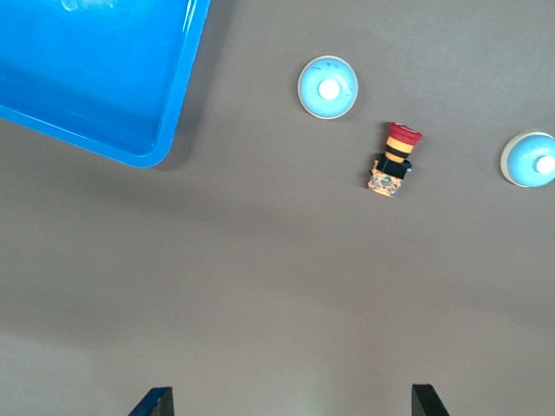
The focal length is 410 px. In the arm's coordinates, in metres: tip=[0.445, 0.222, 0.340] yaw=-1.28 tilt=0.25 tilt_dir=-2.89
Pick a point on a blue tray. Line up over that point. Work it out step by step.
Blue tray: pixel (88, 69)
Where the gripper would land: (309, 192)
Offset right in the picture ≈ -0.231 m
Offset up in the picture ≈ 0.139 m
Picture right, in the arm's axes = (cos(yaw), sin(yaw)) = (cos(-1.28), sin(-1.28)) = (0.287, -0.958)
Picture up, in the arm's axes = (-sin(yaw), cos(yaw)) = (0.958, 0.287)
Move = offset right × picture right + offset up × picture up = -0.231 × (0.287, -0.958) + 0.139 × (0.958, 0.287) = (0.067, 0.261) m
New position = tip + move = (0.445, 0.222) + (0.067, 0.261) = (0.512, 0.483) m
Distance to move = √(0.067² + 0.261²) = 0.269 m
Lined up before moving (within 0.02 m)? 0.269 ≥ 0.02, so no
